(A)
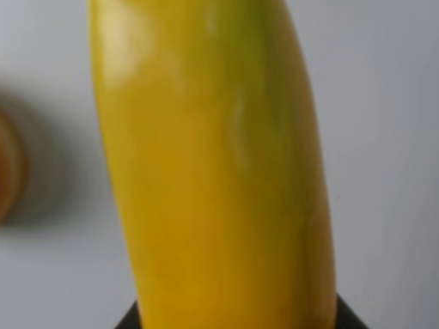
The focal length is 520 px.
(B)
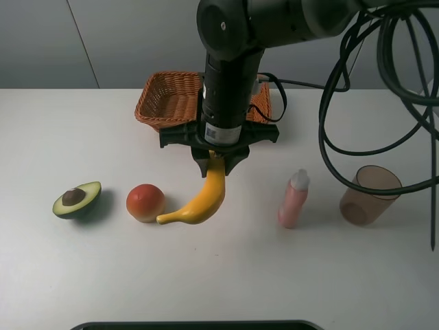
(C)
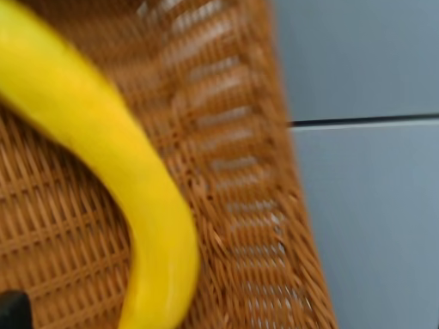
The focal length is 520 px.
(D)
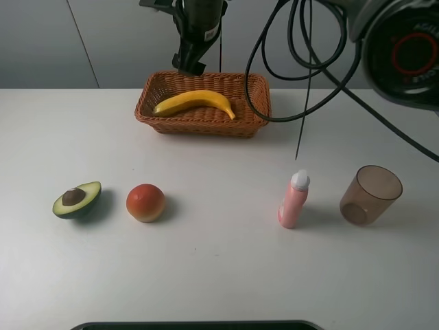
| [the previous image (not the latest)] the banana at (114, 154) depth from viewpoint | 24.3 centimeters. |
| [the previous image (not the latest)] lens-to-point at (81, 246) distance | 26.3 centimeters. |
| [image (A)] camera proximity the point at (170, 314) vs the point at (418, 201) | The point at (170, 314). |
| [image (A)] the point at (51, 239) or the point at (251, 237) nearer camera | The point at (251, 237). |
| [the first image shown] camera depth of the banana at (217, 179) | 7.2 centimeters. |
